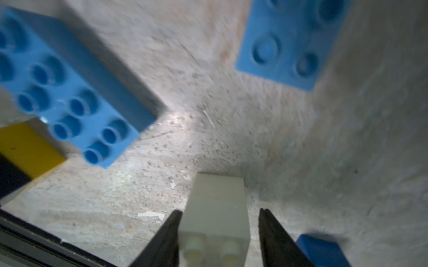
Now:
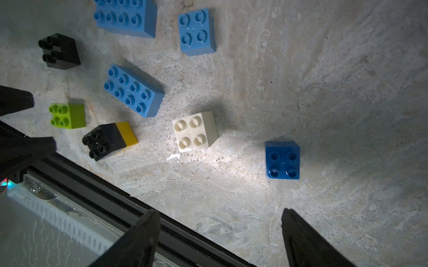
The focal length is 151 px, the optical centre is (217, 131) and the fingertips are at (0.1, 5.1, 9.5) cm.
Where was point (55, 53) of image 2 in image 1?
out of view
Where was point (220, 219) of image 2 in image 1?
out of view
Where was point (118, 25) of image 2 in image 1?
out of view
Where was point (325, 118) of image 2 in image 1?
[390, 232]
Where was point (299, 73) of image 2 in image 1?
[400, 174]
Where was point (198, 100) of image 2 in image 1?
[224, 154]
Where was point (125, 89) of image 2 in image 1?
[53, 97]
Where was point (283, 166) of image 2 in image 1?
out of view
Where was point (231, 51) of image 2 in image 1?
[324, 97]
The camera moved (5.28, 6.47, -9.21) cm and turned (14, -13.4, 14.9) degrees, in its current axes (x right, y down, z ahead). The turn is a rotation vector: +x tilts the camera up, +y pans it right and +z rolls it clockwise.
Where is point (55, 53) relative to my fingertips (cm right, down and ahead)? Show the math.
In image 1: out of view, so can't triangulate
Depth ≈ 18.0 cm
Right of the camera ≈ -19.4 cm
Down from the camera ≈ -8.8 cm
From the fingertips = (right, down, depth) - fingertips = (-19.4, -8.8, 18.0) - (0.1, 5.1, 9.5) = (-19.5, -13.9, 8.5) cm
Between the fingers? no
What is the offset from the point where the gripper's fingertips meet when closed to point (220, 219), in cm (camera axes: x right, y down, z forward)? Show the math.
In image 1: out of view, so can't triangulate
Depth ≈ 20.0 cm
Right of the camera ≈ 0.4 cm
Down from the camera ≈ 10.9 cm
From the fingertips = (right, down, depth) - fingertips = (0.4, 10.9, 20.0) - (0.1, 5.1, 9.5) = (0.3, 5.8, 10.5) cm
Between the fingers? no
